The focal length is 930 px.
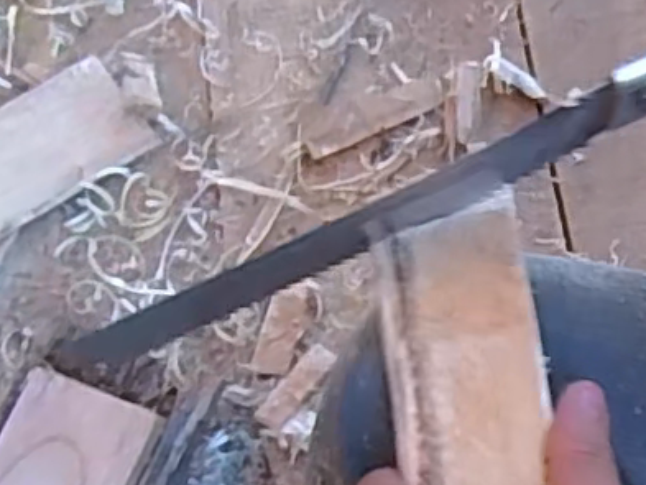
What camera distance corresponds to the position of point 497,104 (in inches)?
20.16

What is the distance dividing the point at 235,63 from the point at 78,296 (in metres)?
0.155

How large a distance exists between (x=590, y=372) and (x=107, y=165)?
33.1 cm

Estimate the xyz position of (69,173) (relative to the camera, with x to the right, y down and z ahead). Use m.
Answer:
(-0.132, -0.037, 0.527)

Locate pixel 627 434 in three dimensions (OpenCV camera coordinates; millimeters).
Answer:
(90, 57, 266)

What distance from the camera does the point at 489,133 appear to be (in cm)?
50.9

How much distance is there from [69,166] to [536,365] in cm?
33.1

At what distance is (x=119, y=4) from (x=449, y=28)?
7.63 inches

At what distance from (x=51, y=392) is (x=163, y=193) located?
0.137m

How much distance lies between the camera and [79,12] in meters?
0.574

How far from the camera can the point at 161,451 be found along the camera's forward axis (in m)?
0.428

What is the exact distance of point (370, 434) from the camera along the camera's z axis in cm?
29.4

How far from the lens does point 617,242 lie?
480 mm

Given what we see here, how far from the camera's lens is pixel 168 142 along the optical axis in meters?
0.534

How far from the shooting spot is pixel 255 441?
472 mm

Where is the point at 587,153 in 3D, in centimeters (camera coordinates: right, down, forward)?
(14.5, -4.9, 49.6)

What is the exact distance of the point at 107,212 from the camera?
20.60 inches
